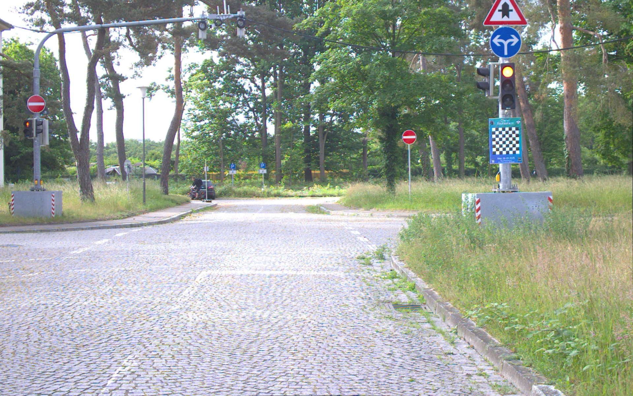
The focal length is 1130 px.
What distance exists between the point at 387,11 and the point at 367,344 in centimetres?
3887

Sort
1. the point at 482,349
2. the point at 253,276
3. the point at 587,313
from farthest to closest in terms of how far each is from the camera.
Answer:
the point at 253,276
the point at 482,349
the point at 587,313

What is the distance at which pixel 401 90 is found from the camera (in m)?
48.7

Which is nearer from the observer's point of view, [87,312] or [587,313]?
[587,313]

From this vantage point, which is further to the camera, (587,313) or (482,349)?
(482,349)

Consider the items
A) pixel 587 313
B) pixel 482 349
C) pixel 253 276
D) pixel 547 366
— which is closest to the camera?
pixel 587 313

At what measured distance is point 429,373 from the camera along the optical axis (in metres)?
9.13

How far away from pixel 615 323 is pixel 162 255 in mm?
14627

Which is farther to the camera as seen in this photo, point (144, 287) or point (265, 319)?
point (144, 287)

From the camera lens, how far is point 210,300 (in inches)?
536

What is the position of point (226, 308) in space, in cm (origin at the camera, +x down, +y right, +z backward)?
(130, -100, -1291)

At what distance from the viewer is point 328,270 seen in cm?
1831

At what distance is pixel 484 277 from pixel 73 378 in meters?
5.61

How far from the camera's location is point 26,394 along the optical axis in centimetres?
805

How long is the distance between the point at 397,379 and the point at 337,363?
83 centimetres

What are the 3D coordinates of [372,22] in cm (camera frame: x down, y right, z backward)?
(-747, 255, -4961)

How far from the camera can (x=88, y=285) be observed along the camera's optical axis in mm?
16264

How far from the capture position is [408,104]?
47874 mm

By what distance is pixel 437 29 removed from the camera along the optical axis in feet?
176

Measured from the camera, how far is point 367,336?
11.0m

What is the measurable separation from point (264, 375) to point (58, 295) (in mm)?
7193

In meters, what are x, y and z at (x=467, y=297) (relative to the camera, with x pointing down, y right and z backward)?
(1.19, 1.77, -13.07)

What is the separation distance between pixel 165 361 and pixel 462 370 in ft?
8.11
